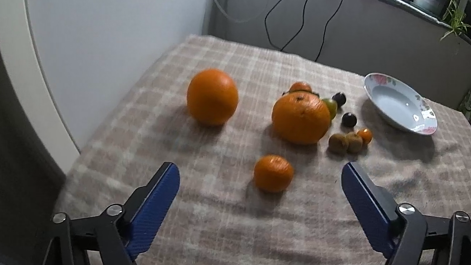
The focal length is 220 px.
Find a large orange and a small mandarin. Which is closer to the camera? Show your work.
Large orange: pixel (212, 96), depth ≈ 25.0 cm
Small mandarin: pixel (273, 173), depth ≈ 20.7 cm
Depths: 20.7 < 25.0
Answer: small mandarin
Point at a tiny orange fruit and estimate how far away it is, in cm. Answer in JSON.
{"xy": [364, 135], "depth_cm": 29.4}
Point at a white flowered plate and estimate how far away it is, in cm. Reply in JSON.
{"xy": [401, 108], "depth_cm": 39.5}
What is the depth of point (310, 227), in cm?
19.3
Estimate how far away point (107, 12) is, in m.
0.213
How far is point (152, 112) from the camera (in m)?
0.273
